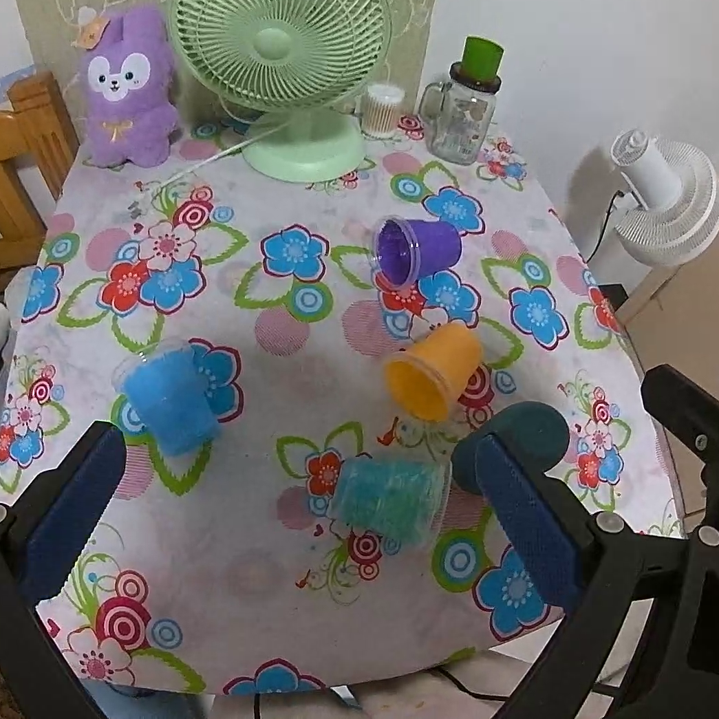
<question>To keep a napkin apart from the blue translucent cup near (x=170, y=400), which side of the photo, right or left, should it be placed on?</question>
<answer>Right</answer>
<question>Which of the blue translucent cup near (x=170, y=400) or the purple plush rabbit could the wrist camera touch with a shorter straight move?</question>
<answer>The blue translucent cup</answer>
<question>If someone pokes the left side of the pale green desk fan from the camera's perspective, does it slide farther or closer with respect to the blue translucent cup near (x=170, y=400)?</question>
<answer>Farther</answer>
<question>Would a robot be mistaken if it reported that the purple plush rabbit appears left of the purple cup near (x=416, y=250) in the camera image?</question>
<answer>No</answer>
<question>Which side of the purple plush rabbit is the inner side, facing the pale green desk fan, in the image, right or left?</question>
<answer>Right</answer>
